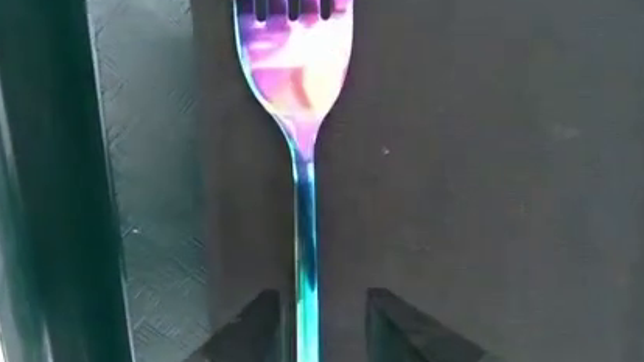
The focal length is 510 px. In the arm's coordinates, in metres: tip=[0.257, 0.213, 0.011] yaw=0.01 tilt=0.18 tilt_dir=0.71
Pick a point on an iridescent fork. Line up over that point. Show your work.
Iridescent fork: at (304, 173)
Where the gripper would land: (319, 293)
Error right in the image ≈ -0.004 m
Error up in the image ≈ 0.029 m
Image right, in the arm's axes = (cos(yaw), sin(yaw)) = (cos(0.01), sin(0.01)) = (1.000, 0.010)
Image up, in the arm's axes = (-sin(yaw), cos(yaw)) = (-0.010, 1.000)
Move = error right * image right + error up * image up = -0.004 * (1.000, 0.010) + 0.029 * (-0.010, 1.000) = (-0.004, 0.029) m
New position = tip + move = (0.257, 0.213) + (-0.004, 0.029) = (0.253, 0.242) m
Distance to move = sqrt((-0.004)^2 + 0.029^2) = 0.029 m
Lined up before the move (within 0.02 m)? 0.029 >= 0.02, so no
